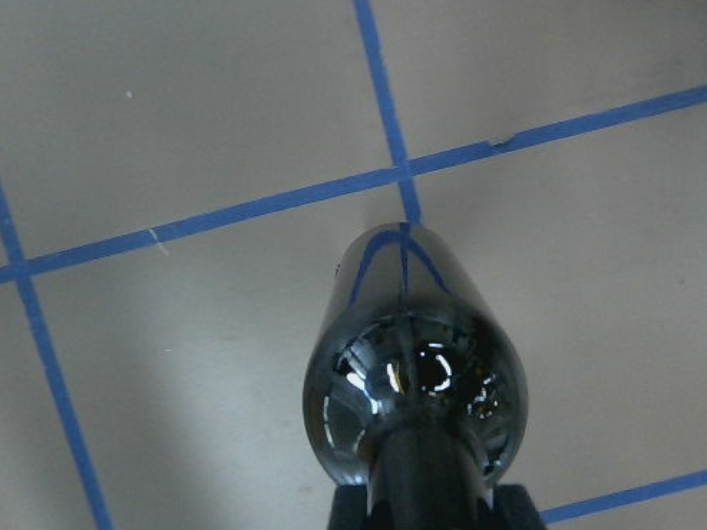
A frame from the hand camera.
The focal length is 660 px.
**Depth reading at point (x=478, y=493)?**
Approx. 14.9 cm.

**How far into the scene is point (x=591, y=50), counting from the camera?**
Approx. 38.6 cm.

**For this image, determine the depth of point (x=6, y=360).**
Approx. 41.9 cm.

